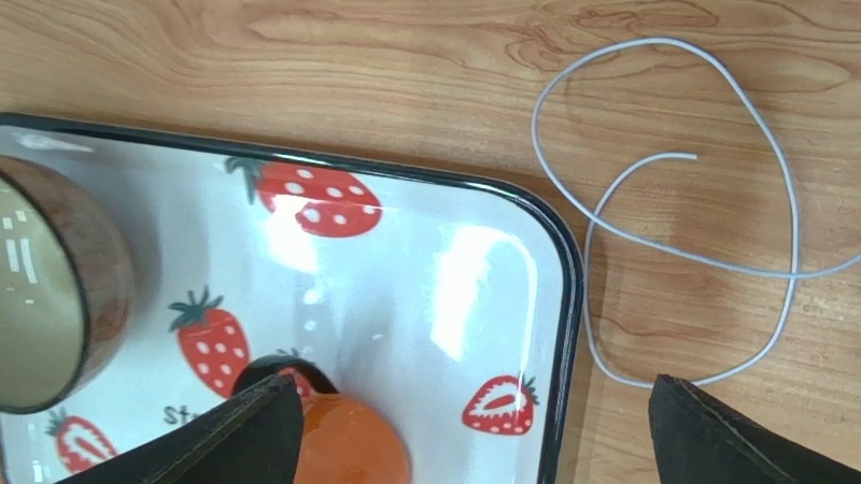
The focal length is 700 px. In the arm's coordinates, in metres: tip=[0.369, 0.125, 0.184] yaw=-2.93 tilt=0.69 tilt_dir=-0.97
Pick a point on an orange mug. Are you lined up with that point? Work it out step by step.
Orange mug: pixel (352, 479)
Going straight down, the gripper lands at: (592, 261)
Offset right in the picture ≈ -0.096 m
Offset up in the picture ≈ -0.094 m
Picture right, in the arm's axes = (cos(yaw), sin(yaw)) = (cos(-2.93), sin(-2.93)) = (-0.978, -0.210)
Picture up, in the arm's axes = (-sin(yaw), cos(yaw)) = (0.210, -0.978)
Move = offset right × picture right + offset up × picture up = -0.096 × (-0.978, -0.210) + (-0.094) × (0.210, -0.978) = (0.074, 0.112) m
Target = tip + move = (0.369, 0.125) + (0.074, 0.112) = (0.443, 0.237) m
Distance to move = √(0.074² + 0.112²) = 0.134 m
Lined up (within 0.02 m)? 0.134 ≥ 0.02, so no
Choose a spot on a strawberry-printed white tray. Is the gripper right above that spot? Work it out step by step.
Strawberry-printed white tray: pixel (381, 269)
Going straight down, the gripper lands at: (592, 261)
Offset right in the picture ≈ -0.100 m
Offset up in the picture ≈ -0.008 m
Picture right, in the arm's axes = (cos(yaw), sin(yaw)) = (cos(-2.93), sin(-2.93)) = (-0.978, -0.210)
Picture up, in the arm's axes = (-sin(yaw), cos(yaw)) = (0.210, -0.978)
Move = offset right × picture right + offset up × picture up = -0.100 × (-0.978, -0.210) + (-0.008) × (0.210, -0.978) = (0.096, 0.029) m
Target = tip + move = (0.369, 0.125) + (0.096, 0.029) = (0.465, 0.154) m
Distance to move = √(0.096² + 0.029²) = 0.100 m
Lined up (within 0.02 m)? 0.100 ≥ 0.02, so no
